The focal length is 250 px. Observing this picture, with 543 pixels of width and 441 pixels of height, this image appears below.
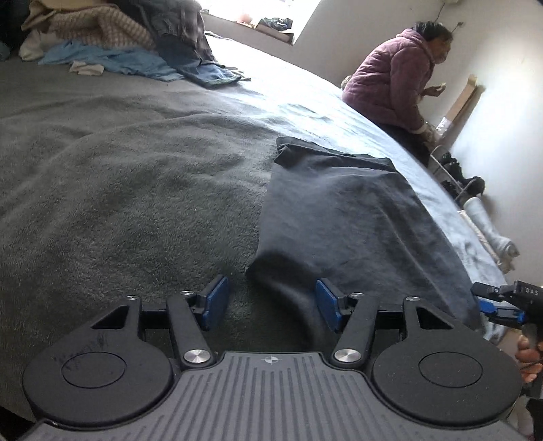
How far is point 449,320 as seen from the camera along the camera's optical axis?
6.8 cm

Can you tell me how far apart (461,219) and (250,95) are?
0.63m

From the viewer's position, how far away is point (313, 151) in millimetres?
297

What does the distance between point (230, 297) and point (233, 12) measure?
9.016 ft

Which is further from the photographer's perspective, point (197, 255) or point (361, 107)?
point (361, 107)

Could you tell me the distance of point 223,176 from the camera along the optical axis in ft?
0.73

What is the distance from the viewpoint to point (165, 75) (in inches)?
14.75

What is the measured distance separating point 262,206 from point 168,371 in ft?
0.54

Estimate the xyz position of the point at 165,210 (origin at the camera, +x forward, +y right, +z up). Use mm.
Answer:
(168, -76, 9)

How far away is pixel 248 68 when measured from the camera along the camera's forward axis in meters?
0.68

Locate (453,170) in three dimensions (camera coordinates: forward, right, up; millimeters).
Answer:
(1465, 1297, 378)

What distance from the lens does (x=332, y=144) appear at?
43.8 cm

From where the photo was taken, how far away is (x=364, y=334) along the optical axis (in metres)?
0.07

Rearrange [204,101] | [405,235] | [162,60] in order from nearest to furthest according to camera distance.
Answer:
1. [405,235]
2. [204,101]
3. [162,60]

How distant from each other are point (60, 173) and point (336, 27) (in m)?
2.42

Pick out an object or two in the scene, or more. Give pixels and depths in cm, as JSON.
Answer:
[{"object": "purple quilted jacket", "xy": [393, 78], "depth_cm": 91.4}, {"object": "dark grey folded garment", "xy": [353, 217], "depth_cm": 22.9}, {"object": "grey fleece blanket", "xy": [118, 176], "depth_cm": 16.4}]

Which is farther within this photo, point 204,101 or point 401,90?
point 401,90

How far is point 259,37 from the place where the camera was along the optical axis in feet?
5.79
